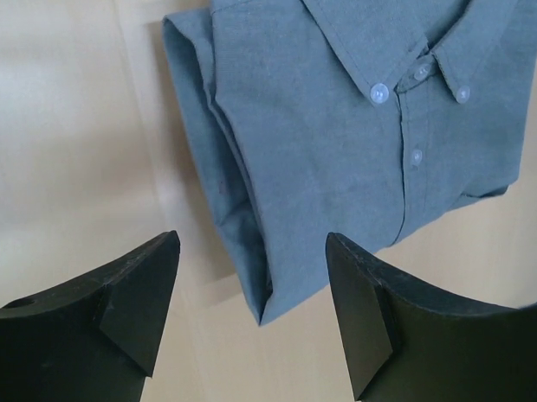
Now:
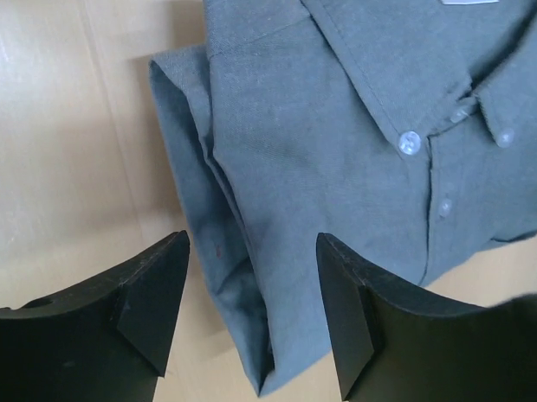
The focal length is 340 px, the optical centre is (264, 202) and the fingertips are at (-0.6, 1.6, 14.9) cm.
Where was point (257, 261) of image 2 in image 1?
[256, 201]
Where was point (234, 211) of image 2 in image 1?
[234, 151]
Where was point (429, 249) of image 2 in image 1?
[405, 196]
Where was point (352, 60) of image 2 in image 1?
[328, 22]
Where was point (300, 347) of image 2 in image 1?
[296, 280]
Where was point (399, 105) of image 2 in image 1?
[369, 62]
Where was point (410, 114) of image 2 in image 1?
[379, 69]
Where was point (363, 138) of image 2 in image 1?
[341, 93]
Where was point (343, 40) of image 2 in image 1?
[319, 5]
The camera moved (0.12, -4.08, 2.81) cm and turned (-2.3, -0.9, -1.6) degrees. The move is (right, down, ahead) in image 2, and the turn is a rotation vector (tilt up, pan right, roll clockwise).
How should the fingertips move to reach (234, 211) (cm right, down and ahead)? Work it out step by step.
Same point in image 1: (234, 151)
Lens distortion: small
Without the rotation = (234, 151) rotated by (2.3, 0.9, 1.6) degrees = (241, 136)
Disparity in y = 136 − 211 = -75 px
Pixels from centre = 136 − 202 = -66 px
Depth = (focal length × move down − pixels from centre × move ahead) ÷ disparity = (340 × (-4.08) − (-66) × 2.81) ÷ (-75) = (-1387.2 − (-185.46)) ÷ (-75) = -1201.74 ÷ (-75) = 16.0 cm
Right of the camera = (x − centre x) × depth ÷ focal length = (234 − 264) × 16.0 ÷ 340 = -1.4 cm
Down from the camera = (y − centre y) × depth ÷ focal length = (211 − 202) × 16.0 ÷ 340 = 0.4 cm
From the fingertips = (right, down, depth) − fingertips = (-1.4, 0.4, 16.0) − (-0.6, 1.6, 14.9) = (-0.8, -1.2, 1.1) cm
Would closing now pinch that exact spot? no
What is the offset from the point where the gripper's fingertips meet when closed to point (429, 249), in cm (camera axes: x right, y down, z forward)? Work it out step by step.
Same point in image 1: (405, 196)
Lens distortion: small
Without the rotation = (405, 196) rotated by (2.3, 0.9, 1.6) degrees = (412, 186)
Disparity in y = 186 − 249 = -63 px
Pixels from centre = 186 − 202 = -16 px
Depth = (focal length × move down − pixels from centre × move ahead) ÷ disparity = (340 × (-4.08) − (-16) × 2.81) ÷ (-63) = (-1387.2 − (-44.96)) ÷ (-63) = -1342.24 ÷ (-63) = 21.3 cm
Right of the camera = (x − centre x) × depth ÷ focal length = (429 − 264) × 21.3 ÷ 340 = 10.3 cm
Down from the camera = (y − centre y) × depth ÷ focal length = (249 − 202) × 21.3 ÷ 340 = 2.9 cm
From the fingertips = (right, down, depth) − fingertips = (10.3, 2.9, 21.3) − (-0.6, 1.6, 14.9) = (10.9, 1.3, 6.4) cm
Would closing now pinch that exact spot? no
